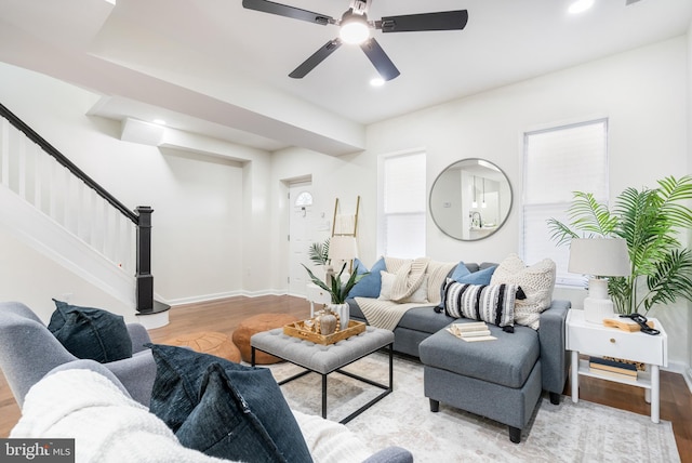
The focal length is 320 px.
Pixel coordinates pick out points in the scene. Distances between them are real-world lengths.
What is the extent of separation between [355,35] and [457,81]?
1.86m

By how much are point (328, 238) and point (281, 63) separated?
2975 millimetres

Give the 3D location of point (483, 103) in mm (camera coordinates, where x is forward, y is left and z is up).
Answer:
(3762, -1618, 1504)

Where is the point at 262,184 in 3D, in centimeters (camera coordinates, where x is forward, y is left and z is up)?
(640, 167, 94)

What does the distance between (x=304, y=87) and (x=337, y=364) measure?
9.76ft

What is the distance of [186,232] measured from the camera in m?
5.55

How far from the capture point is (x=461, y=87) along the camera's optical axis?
3.64 m

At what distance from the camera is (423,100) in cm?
399

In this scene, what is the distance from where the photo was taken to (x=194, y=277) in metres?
5.62

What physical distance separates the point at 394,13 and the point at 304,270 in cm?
455

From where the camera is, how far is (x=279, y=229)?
6.50 metres

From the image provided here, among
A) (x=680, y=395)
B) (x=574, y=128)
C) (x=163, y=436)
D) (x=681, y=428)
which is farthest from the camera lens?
(x=574, y=128)

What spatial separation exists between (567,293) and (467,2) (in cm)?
280

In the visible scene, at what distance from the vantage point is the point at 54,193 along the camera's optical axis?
11.4ft

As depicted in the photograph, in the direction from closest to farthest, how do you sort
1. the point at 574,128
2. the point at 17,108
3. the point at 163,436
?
the point at 163,436, the point at 574,128, the point at 17,108

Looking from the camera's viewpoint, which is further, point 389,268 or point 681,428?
point 389,268

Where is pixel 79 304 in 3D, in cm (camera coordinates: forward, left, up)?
(348, 290, -79)

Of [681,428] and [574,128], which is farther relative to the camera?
[574,128]

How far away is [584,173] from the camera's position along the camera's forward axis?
319cm

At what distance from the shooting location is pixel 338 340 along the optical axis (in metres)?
2.29

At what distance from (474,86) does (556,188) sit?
1.44 meters

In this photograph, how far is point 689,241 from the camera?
8.74ft

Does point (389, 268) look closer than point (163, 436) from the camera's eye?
No
